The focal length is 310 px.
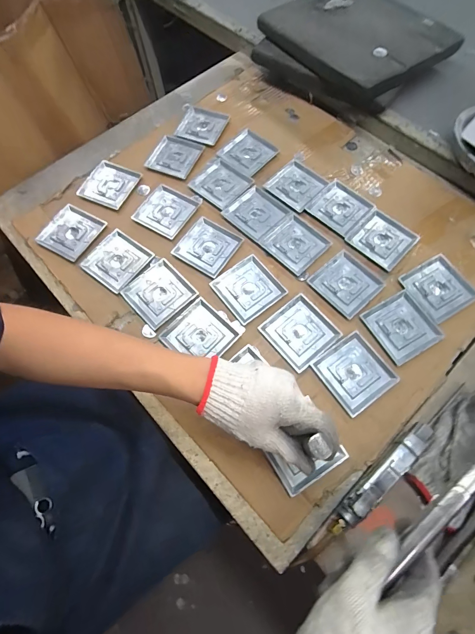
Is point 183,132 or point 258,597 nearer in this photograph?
point 183,132

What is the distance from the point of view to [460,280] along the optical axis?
484mm

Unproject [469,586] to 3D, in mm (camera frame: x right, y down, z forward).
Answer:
(250, 290, 330)

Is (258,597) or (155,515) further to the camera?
(258,597)

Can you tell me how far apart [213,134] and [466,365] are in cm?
60.3

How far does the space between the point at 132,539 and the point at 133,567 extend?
0.031m

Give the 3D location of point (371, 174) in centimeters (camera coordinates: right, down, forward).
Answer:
(24.8, -26.5, 56.8)

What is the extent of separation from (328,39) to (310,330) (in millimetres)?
561

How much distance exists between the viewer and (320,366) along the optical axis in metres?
0.439

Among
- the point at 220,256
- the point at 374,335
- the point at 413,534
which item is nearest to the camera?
the point at 413,534

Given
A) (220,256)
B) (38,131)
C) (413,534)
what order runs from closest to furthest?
(413,534)
(220,256)
(38,131)

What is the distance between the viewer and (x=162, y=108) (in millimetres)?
638

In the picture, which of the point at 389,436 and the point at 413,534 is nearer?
the point at 413,534

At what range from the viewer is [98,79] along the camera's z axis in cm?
67.5

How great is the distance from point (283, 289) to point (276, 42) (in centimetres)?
50.4

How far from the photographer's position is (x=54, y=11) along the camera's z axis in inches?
22.55

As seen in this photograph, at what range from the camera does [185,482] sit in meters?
0.444

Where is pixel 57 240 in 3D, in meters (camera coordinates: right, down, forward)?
(-0.312, -0.132, 0.531)

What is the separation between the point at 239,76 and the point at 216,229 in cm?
39.8

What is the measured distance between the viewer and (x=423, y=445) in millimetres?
386

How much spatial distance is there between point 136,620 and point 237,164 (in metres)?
1.247

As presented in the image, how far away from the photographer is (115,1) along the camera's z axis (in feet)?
1.779

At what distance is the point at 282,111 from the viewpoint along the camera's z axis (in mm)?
630
